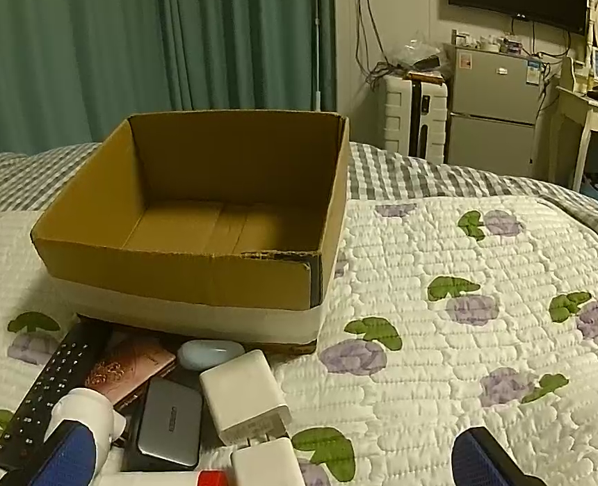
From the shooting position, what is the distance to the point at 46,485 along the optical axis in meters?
0.07

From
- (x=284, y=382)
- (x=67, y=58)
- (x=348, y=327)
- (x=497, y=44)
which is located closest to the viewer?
(x=284, y=382)

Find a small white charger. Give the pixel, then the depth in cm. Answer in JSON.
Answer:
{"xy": [275, 485], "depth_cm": 21.3}

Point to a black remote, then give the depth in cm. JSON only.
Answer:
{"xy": [47, 402], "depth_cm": 25.1}

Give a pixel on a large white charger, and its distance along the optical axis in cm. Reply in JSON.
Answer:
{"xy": [242, 395], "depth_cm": 26.8}

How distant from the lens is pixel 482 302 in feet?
1.16

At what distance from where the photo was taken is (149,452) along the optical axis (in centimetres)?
22.0

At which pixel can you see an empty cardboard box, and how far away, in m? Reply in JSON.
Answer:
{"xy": [207, 280], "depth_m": 0.268}

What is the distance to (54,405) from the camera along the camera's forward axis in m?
0.24

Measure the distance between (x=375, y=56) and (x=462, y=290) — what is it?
1955 millimetres

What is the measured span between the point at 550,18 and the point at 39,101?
227.7 cm

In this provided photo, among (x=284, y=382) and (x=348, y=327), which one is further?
(x=348, y=327)

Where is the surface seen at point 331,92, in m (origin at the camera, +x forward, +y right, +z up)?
(2.189, 0.176, 0.803)

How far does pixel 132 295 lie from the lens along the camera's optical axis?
29.0cm

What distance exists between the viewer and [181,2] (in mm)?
2043

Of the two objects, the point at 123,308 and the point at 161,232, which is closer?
the point at 123,308

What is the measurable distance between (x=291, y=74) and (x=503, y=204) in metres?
1.97

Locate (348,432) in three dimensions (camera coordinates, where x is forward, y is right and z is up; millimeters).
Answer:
(259, 34, -122)

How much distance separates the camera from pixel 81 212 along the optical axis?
339 millimetres

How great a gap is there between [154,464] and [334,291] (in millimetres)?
215

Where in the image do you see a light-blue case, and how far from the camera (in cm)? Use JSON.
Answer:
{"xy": [211, 353], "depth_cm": 29.4}

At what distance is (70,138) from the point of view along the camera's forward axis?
1465 millimetres
